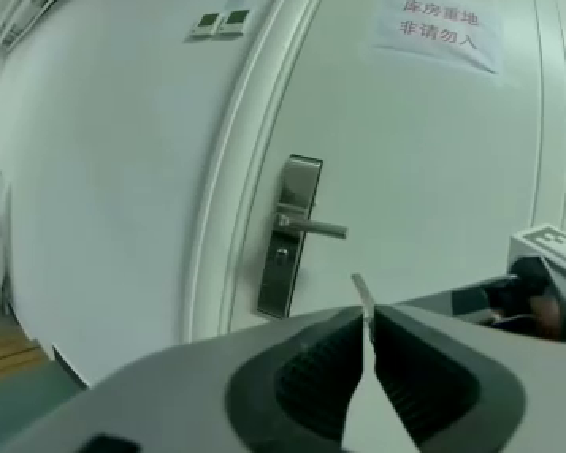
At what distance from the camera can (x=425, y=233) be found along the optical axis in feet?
1.25

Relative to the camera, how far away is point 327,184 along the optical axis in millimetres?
453

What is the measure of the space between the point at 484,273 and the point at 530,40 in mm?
570

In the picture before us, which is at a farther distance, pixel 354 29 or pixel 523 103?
pixel 354 29

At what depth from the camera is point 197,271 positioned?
553 mm

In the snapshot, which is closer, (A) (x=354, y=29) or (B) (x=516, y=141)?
(B) (x=516, y=141)

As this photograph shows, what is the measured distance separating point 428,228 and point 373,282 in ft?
0.48

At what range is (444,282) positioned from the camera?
1.210 ft

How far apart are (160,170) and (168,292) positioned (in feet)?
0.98

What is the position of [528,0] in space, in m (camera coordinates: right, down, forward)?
(0.576, -0.590, 0.224)

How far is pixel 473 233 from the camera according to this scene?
1.125 feet

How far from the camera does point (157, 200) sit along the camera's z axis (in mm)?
624

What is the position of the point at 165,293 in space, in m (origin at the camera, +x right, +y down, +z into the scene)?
(-0.296, 0.168, 0.613)

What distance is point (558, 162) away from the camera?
0.25 metres

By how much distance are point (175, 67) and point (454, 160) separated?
0.78 m

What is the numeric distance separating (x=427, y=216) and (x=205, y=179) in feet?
1.56

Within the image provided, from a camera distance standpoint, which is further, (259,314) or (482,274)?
(259,314)

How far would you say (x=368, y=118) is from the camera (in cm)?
41.6

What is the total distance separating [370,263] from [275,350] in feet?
1.26

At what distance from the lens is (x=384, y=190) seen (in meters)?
0.41

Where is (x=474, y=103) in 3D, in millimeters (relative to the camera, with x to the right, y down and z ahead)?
(363, -243, 325)
